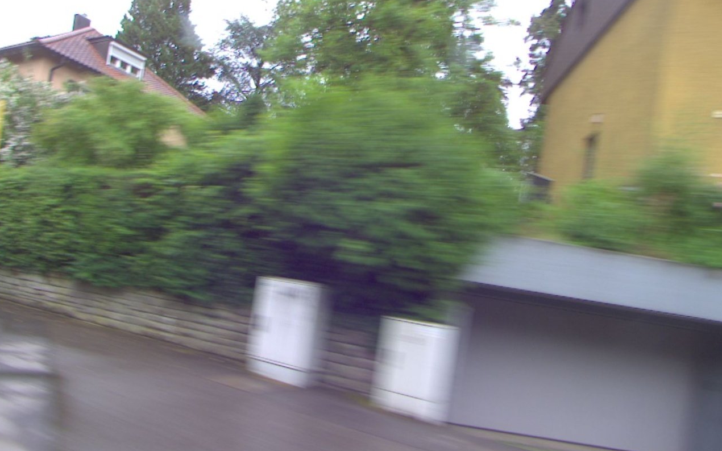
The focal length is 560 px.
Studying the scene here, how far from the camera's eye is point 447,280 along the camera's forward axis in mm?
6364

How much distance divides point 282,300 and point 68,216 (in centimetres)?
541

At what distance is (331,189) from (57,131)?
758 cm

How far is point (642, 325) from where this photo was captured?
9.85 meters

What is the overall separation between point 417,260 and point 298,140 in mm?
2016

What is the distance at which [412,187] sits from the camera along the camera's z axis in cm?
624

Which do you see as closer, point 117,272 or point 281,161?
point 281,161

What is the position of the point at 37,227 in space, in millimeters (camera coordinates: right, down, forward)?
(-6431, 12, 10708)

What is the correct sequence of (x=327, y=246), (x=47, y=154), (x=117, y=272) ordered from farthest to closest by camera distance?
(x=47, y=154) > (x=117, y=272) > (x=327, y=246)

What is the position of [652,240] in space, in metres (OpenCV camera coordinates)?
(4.47, 0.24, 9.06)

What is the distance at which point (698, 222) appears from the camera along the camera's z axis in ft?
29.5

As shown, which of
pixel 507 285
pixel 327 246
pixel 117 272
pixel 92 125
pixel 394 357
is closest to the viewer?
pixel 394 357

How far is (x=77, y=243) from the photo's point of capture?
32.4 ft

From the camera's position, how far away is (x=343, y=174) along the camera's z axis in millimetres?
6440

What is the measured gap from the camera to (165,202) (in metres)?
8.79

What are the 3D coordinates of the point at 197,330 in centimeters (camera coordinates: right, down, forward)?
(-256, 158, 851)

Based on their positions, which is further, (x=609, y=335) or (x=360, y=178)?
(x=609, y=335)

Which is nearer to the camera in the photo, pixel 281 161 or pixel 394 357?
pixel 394 357

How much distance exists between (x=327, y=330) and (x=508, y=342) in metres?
3.79

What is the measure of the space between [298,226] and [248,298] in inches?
67.1

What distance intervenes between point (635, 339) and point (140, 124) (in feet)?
32.7

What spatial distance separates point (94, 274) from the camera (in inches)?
381

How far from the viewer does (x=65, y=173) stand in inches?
410
